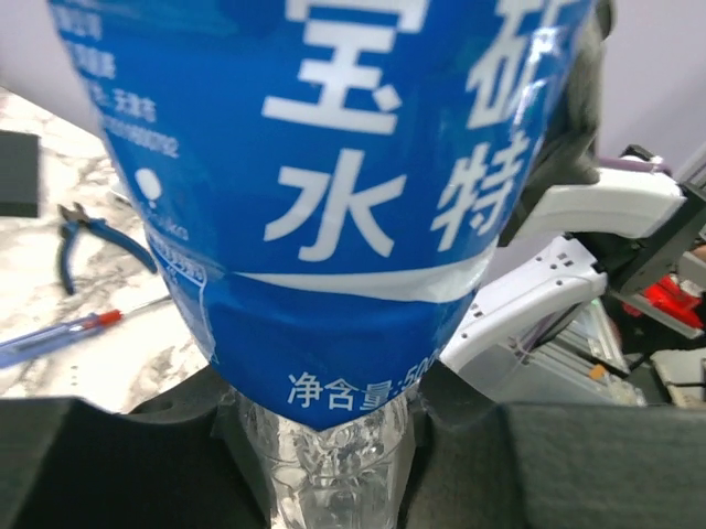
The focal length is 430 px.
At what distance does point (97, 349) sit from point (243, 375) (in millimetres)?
478

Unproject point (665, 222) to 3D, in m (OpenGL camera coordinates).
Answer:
(0.274, 0.043, -0.380)

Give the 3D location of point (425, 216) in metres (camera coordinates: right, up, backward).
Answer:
(0.009, 0.007, -0.054)

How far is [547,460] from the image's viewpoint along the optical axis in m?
0.03

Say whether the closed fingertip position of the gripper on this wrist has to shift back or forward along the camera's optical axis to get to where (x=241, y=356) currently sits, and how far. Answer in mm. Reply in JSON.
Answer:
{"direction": "back", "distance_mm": 83}

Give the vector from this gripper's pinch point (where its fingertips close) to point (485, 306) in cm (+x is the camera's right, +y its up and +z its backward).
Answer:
(14.3, -2.0, -30.8)

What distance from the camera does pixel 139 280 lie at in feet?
1.81

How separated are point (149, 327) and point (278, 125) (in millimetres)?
527

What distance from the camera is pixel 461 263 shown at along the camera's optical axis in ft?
0.21

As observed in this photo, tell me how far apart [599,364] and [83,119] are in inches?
43.87

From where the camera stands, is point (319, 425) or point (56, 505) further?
point (319, 425)

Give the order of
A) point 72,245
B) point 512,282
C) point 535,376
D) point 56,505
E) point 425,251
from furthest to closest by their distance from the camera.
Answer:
1. point 535,376
2. point 72,245
3. point 512,282
4. point 425,251
5. point 56,505

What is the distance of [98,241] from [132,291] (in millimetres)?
93

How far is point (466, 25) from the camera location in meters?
0.04

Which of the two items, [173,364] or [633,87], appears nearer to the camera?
[173,364]

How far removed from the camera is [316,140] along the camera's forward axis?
0.152 feet

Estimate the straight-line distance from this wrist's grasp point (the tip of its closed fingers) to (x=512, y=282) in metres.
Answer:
0.35

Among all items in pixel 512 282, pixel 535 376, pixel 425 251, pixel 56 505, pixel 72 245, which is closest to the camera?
pixel 56 505

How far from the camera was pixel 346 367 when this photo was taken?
6.6cm

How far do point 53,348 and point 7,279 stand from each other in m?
0.11

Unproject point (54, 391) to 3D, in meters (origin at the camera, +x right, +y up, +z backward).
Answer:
(-0.294, -0.119, -0.416)

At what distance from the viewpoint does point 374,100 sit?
45mm

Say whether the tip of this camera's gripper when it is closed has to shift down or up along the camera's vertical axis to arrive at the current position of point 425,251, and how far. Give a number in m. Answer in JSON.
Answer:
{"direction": "up", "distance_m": 0.021}

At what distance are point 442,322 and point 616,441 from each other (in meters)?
0.04

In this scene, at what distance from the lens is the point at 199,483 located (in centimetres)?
5.4

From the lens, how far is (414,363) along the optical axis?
7.1 centimetres

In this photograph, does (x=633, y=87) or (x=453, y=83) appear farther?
(x=633, y=87)
